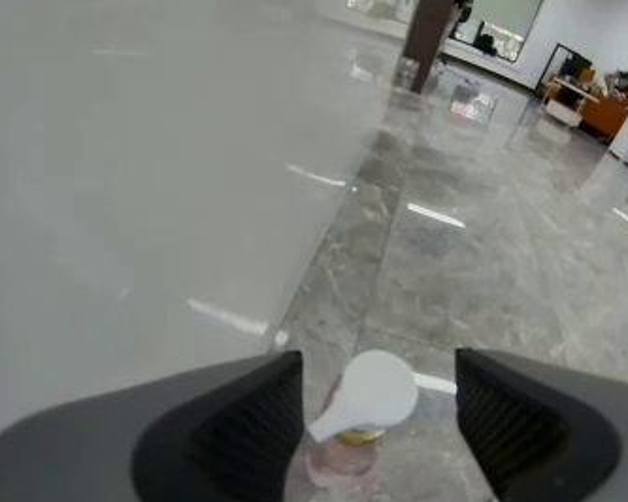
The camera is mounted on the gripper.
depth at the spot at pixel (585, 136): 2.16 m
the spot at pixel (519, 129) vs the spot at pixel (387, 457) depth delta: 1.19 m
estimated depth of the spot at pixel (429, 231): 0.61 m
camera depth of the spot at pixel (466, 123): 1.28 m
real distance the spot at pixel (491, 99) to the spot at pixel (585, 136): 1.44 m
